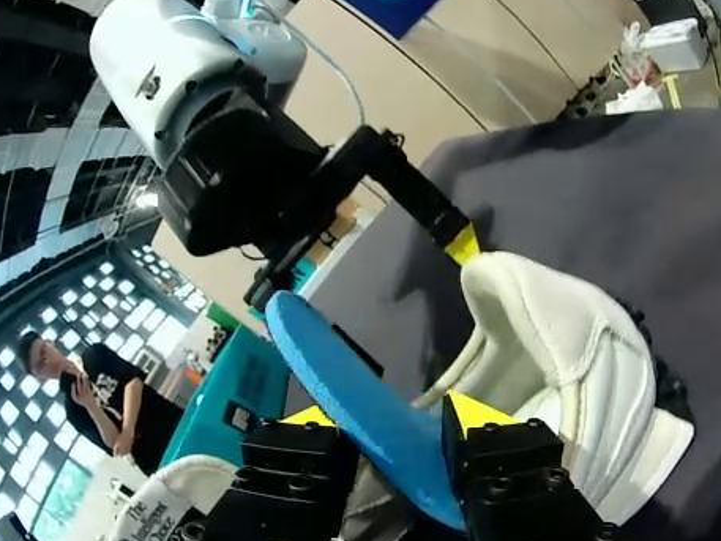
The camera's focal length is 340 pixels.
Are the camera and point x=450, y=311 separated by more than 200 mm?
Yep.

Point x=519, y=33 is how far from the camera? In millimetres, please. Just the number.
1644

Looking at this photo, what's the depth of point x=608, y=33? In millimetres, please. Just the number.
1532

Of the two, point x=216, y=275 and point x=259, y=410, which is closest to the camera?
point x=259, y=410

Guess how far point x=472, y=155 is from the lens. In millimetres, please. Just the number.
580

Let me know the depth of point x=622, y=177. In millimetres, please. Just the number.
210

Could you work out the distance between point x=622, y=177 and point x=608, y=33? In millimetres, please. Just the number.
2740

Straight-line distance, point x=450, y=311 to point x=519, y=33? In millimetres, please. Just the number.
2316

